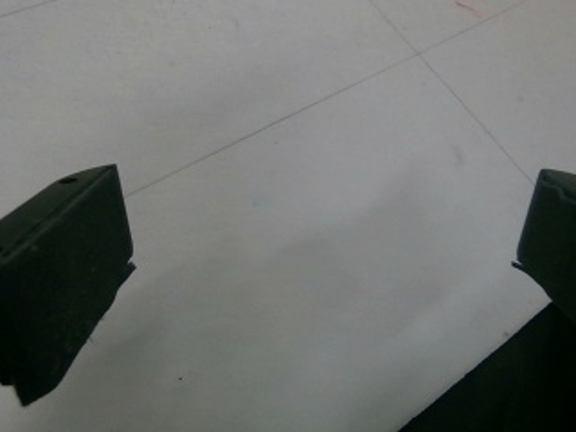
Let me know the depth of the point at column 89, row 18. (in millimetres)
157 mm.
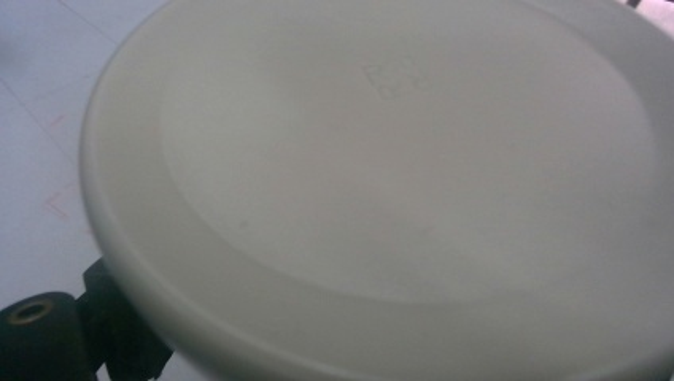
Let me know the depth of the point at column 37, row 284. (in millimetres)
175 mm.
